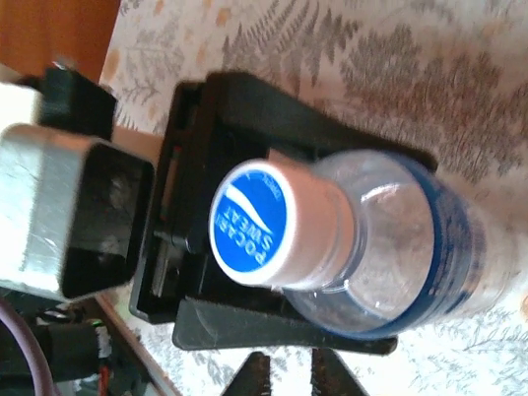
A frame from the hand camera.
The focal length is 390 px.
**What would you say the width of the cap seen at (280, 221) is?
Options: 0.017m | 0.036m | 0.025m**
0.036m

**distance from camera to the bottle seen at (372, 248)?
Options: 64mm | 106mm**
106mm

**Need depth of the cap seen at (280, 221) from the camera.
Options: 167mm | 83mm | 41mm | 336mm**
83mm

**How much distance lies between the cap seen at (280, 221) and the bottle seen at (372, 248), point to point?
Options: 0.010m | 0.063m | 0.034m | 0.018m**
0.034m

